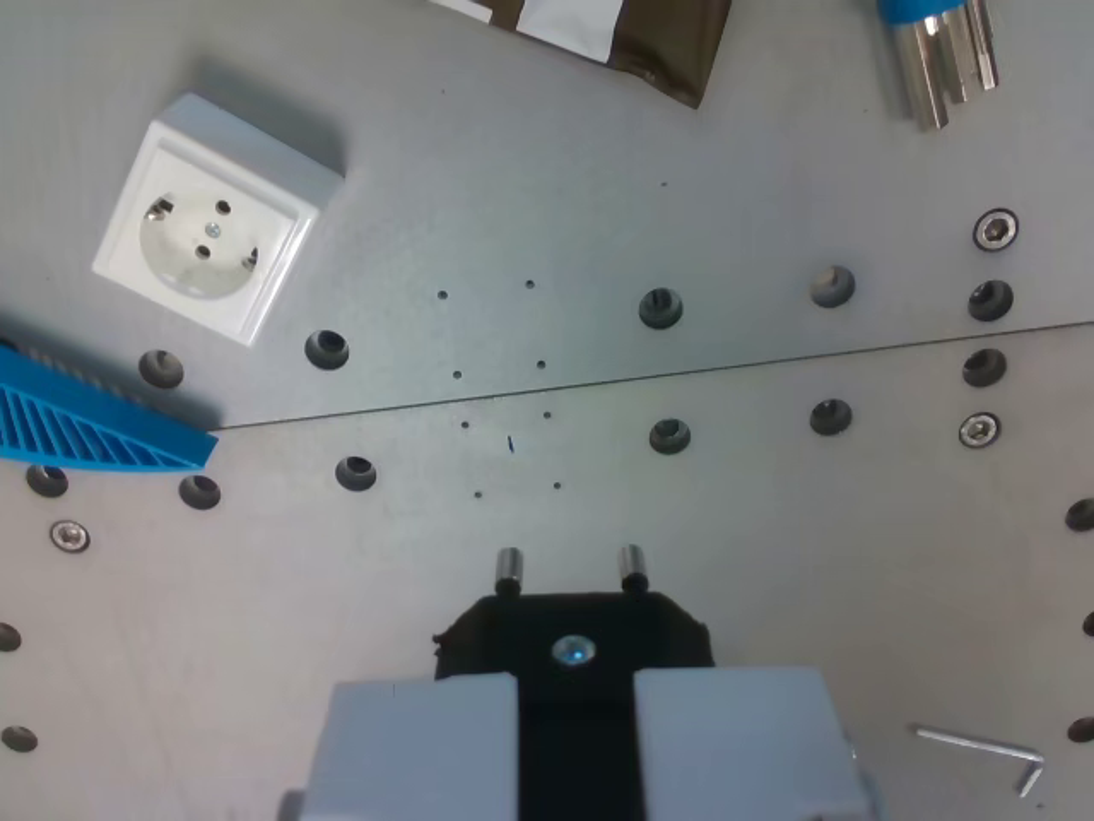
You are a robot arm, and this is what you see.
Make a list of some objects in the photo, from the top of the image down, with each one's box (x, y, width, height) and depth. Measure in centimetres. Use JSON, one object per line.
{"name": "brown packet", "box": [468, 0, 264, 108], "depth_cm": 36.1}
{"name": "white power socket", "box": [92, 94, 250, 252], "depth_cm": 37.4}
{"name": "blue plastic part", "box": [0, 347, 217, 125], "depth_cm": 41.2}
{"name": "metal hex key", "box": [911, 725, 133, 74], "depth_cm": 54.9}

